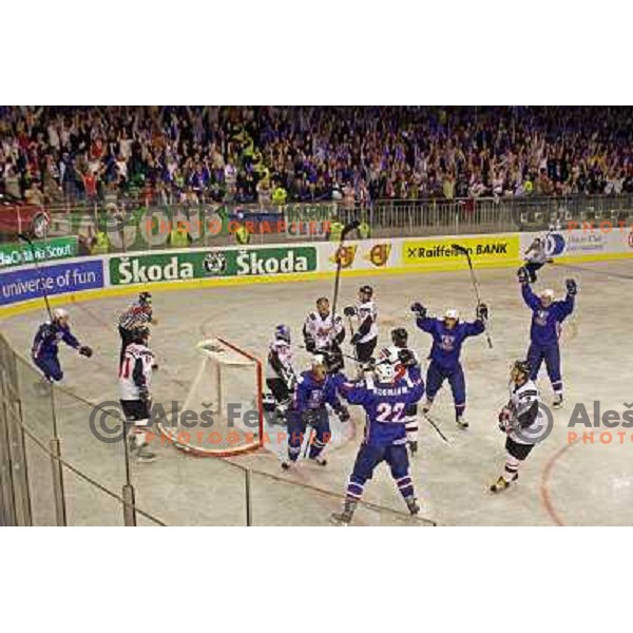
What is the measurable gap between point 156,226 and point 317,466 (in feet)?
34.4

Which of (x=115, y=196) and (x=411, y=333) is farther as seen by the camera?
(x=115, y=196)

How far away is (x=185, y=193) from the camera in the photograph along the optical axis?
64.9 ft

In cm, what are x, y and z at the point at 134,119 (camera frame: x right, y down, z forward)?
(-425, -460, 2048)

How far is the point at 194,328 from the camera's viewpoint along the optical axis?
48.2 ft

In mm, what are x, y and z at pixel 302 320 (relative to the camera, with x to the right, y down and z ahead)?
(-247, 64, 15219)

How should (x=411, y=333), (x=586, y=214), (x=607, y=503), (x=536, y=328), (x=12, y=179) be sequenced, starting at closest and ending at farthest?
(x=607, y=503), (x=536, y=328), (x=411, y=333), (x=12, y=179), (x=586, y=214)

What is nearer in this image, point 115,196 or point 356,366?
point 356,366

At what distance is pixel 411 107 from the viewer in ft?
79.4

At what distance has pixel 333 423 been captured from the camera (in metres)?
9.82

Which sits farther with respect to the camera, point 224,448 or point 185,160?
point 185,160

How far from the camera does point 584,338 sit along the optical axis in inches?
548

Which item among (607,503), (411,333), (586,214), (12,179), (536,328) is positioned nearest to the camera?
(607,503)

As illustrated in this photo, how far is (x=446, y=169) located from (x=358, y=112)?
282 centimetres

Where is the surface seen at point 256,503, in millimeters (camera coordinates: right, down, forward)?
(-438, 1375, 6438)

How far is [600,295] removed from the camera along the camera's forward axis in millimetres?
17797

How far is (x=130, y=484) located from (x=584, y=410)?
6111 mm

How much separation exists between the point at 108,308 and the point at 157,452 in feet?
28.7

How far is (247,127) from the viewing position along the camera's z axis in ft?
71.8

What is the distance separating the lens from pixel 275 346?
9.20 metres

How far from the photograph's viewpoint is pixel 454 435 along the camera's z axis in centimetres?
949

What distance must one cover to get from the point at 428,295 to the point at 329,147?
250 inches

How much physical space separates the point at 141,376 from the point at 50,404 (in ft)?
7.16
